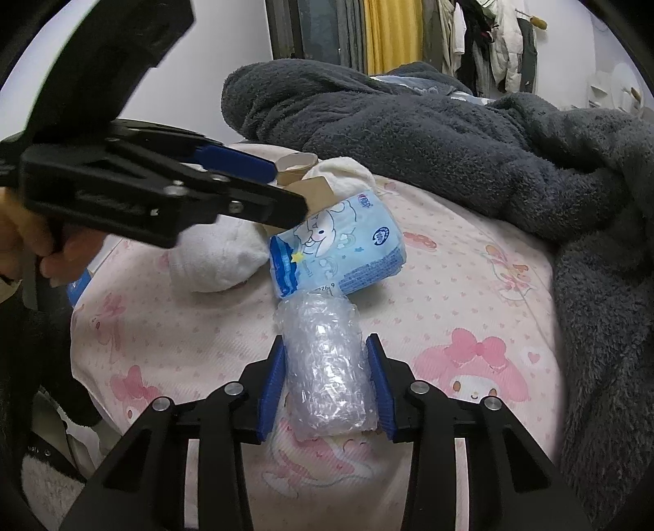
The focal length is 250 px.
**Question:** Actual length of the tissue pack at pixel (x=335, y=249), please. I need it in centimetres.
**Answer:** 7 cm

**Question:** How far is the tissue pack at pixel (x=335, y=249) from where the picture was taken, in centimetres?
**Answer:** 13 cm

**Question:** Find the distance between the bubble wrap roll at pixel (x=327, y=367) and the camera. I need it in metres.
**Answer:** 0.09 m

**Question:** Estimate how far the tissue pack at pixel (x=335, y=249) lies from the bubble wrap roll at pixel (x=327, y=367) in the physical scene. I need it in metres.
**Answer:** 0.06 m

